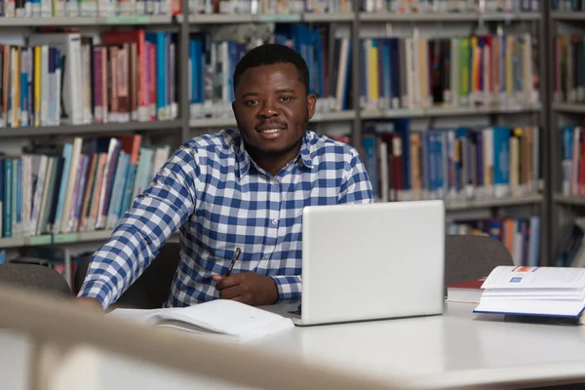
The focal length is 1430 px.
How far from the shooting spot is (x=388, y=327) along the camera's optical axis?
2.61 m

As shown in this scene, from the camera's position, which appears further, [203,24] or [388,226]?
[203,24]

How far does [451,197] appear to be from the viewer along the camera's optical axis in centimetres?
619

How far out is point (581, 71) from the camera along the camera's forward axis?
626 centimetres

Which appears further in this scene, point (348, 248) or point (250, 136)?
point (250, 136)

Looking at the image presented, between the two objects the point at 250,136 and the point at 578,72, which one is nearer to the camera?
the point at 250,136

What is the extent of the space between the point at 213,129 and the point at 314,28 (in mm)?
578

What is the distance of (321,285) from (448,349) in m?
0.28

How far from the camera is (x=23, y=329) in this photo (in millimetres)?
763

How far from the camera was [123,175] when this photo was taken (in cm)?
498

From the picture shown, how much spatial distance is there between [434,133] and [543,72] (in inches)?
27.4

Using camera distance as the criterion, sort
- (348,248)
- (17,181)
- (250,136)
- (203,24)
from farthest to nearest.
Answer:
(203,24) > (17,181) > (250,136) > (348,248)

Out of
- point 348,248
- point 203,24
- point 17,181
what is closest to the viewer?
point 348,248

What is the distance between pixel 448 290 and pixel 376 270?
23.0 inches

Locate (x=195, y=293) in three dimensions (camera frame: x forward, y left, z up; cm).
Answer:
(332, 23, -23)

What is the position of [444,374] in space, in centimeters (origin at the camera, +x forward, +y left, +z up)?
(216, -23, -27)

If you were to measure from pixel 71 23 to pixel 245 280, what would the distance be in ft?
7.18

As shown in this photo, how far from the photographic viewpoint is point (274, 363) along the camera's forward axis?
67 cm

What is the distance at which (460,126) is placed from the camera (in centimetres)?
652

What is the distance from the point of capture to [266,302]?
298 centimetres

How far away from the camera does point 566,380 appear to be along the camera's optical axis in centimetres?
220

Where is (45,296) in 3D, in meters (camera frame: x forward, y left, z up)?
(0.78, 0.13, -0.06)

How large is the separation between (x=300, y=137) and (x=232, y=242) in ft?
0.98
